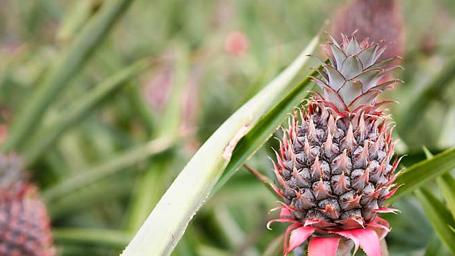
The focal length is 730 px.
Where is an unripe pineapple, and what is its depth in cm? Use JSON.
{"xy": [340, 143], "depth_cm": 59.5}
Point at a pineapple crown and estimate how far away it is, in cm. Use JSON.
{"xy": [353, 76], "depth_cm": 59.1}
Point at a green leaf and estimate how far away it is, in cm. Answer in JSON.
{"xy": [175, 212], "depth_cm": 59.8}
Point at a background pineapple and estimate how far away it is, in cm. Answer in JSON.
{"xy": [9, 214], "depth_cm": 92.7}
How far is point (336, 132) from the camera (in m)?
0.596
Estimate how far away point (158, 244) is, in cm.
58.1
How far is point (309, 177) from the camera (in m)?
0.594
